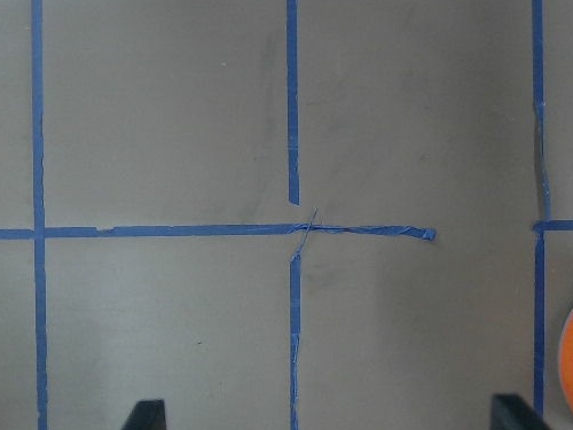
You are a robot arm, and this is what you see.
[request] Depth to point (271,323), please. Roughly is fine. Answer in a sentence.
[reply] The camera is separated from point (271,323) by 0.51 m.
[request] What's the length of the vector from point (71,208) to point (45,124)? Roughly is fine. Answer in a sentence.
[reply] Measured in 3D, the distance from point (71,208) to point (45,124) is 0.08 m.
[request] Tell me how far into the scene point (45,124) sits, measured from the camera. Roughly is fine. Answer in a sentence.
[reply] The distance between the lens and point (45,124) is 0.51 m.
